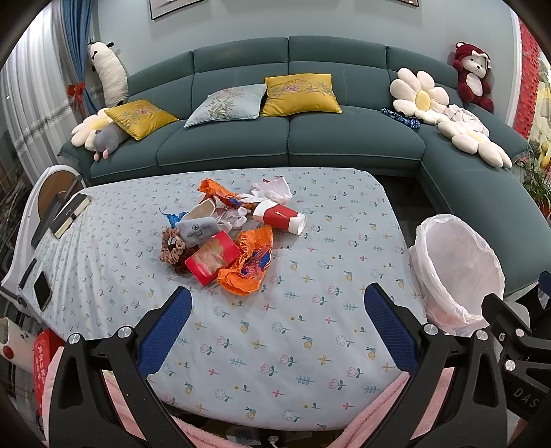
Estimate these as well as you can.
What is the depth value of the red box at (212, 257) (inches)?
Somewhere near 13.5 in.
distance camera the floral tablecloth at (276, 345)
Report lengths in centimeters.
Close to 26.7 cm.
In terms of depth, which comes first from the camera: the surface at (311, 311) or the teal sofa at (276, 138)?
Closer: the surface at (311, 311)
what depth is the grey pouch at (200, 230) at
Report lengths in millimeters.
Approximately 362 mm.
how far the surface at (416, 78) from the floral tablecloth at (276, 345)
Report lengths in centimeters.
Estimated: 167.1 cm.
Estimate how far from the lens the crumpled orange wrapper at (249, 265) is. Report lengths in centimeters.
The camera is 35.8 cm from the crumpled orange wrapper at (249, 265).
